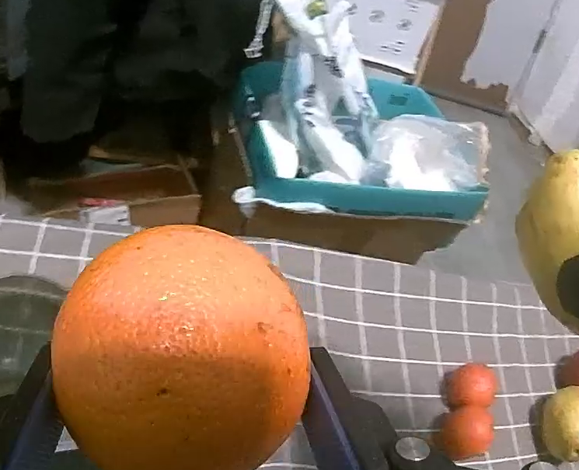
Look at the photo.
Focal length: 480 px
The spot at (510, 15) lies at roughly 160.4 cm from the camera.
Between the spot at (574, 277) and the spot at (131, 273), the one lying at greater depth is the spot at (574, 277).
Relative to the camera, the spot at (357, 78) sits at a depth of 70.8 cm.
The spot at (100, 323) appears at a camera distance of 8.2 cm.
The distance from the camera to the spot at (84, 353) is 8.1 cm.
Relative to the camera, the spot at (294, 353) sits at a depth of 9.6 cm.
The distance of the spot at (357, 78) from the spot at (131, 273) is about 68.2 cm.
